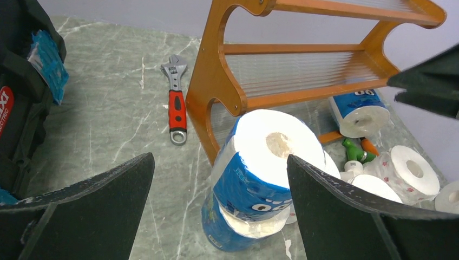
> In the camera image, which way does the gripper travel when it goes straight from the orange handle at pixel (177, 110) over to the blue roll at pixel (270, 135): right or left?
right
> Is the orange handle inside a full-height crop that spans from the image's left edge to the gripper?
yes
